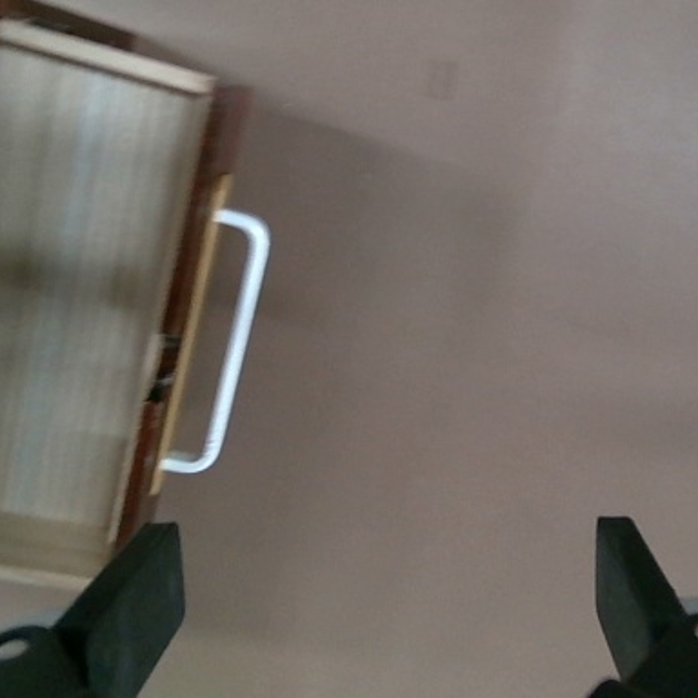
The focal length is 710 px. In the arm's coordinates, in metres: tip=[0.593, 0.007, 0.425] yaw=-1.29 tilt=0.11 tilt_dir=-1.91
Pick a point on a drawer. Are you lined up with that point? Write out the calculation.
Drawer: at (49, 317)
Where the gripper would land: (372, 220)
Gap right in the picture: about -0.205 m
Gap up in the picture: about -0.038 m
Picture right, in the arm's axes = (cos(yaw), sin(yaw)) = (cos(-1.29), sin(-1.29)) = (0.277, -0.961)
Picture up, in the arm's axes = (-sin(yaw), cos(yaw)) = (0.961, 0.277)
Move = gap right * picture right + gap up * picture up = -0.205 * (0.277, -0.961) + (-0.038) * (0.961, 0.277) = (-0.093, 0.186) m
Goal = tip + move = (0.593, 0.007) + (-0.093, 0.186) = (0.500, 0.193) m
Length of the move = sqrt((-0.093)^2 + 0.186^2) = 0.208 m
Lined up (within 0.02 m)? 0.208 >= 0.02, so no
